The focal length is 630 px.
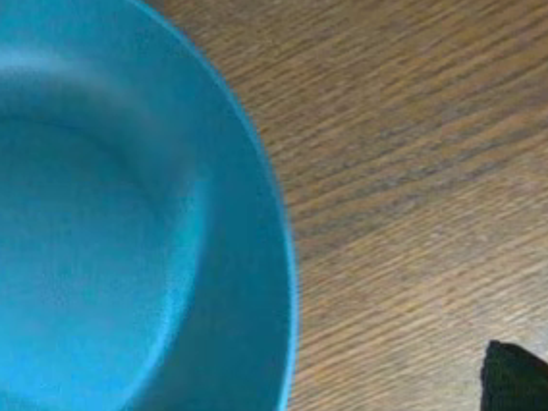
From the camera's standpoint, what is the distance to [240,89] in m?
0.212

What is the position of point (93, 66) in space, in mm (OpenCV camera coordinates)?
(-60, -46, 201)

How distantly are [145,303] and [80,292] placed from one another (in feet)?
0.078

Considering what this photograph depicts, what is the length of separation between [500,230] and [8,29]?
0.171 m

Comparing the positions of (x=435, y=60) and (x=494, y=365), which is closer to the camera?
(x=494, y=365)

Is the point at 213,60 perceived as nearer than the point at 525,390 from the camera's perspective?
No

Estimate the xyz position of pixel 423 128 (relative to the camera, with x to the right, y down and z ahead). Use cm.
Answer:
(4.7, -2.5, 20.9)

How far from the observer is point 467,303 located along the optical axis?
8.16 inches

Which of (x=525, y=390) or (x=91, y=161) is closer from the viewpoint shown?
(x=525, y=390)

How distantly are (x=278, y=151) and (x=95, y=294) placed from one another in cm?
7.9

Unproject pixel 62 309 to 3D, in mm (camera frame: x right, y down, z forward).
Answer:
(-74, 36, 213)

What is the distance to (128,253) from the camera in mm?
212

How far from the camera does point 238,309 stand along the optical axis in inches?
7.30

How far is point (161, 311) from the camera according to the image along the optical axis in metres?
0.211

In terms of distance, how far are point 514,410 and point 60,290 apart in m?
0.163

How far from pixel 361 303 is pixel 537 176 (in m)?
0.067

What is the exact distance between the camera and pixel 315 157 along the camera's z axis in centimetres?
21.0

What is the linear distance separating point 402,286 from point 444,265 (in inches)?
0.58

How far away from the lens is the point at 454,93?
0.684 ft

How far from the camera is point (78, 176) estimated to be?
0.698ft

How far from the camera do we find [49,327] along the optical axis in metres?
0.213
